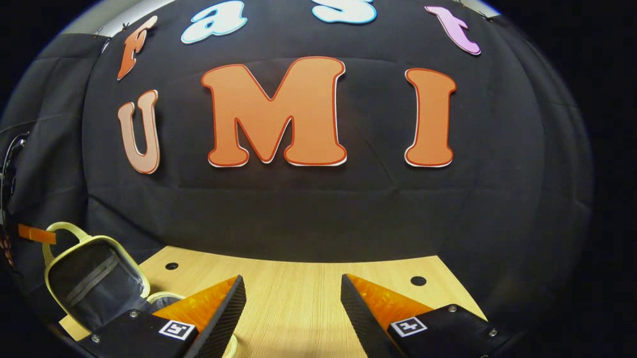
[INFO] the spot at pixel (x=363, y=178) depth (from camera): 20.3 inches
[INFO] distance camera to the spot at pixel (x=300, y=257): 24.1 inches
[INFO] lens-to-spot at pixel (x=254, y=200) distance: 21.3 inches
[INFO] the spot at pixel (x=431, y=147) distance to camera: 19.0 inches
[INFO] camera depth of the spot at pixel (x=219, y=56): 16.4 inches
[INFO] camera range to the spot at pixel (x=247, y=148): 19.4 inches
[INFO] distance the spot at pixel (x=254, y=200) to the spot at pixel (x=285, y=306): 13.4 inches
[INFO] measured depth of the spot at pixel (x=285, y=306): 17.0 inches
